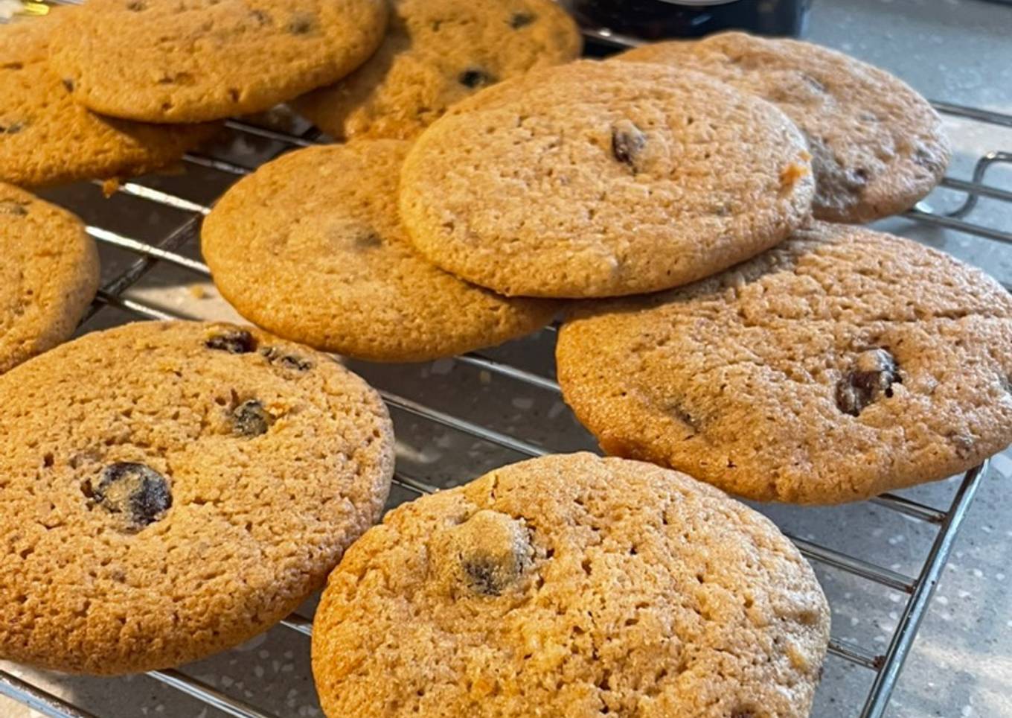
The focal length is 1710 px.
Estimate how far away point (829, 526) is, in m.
0.301
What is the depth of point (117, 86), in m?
0.339
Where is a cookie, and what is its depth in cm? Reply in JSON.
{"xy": [603, 182], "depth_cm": 30.5}
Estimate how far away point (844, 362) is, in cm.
28.8
